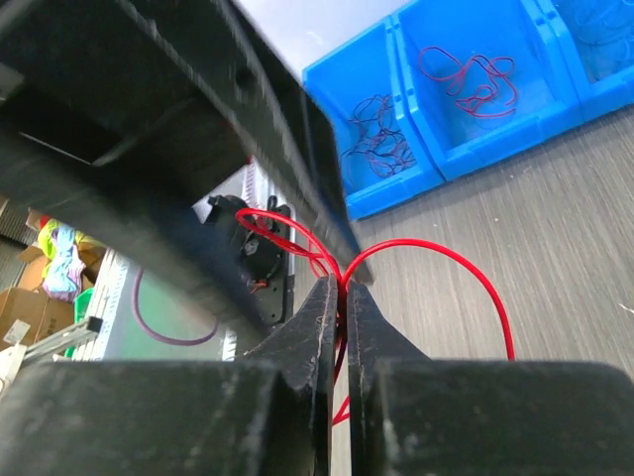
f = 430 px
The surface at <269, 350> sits 9 cm from the camera.
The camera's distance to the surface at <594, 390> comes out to 3 cm.
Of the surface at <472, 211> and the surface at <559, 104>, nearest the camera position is the surface at <559, 104>.
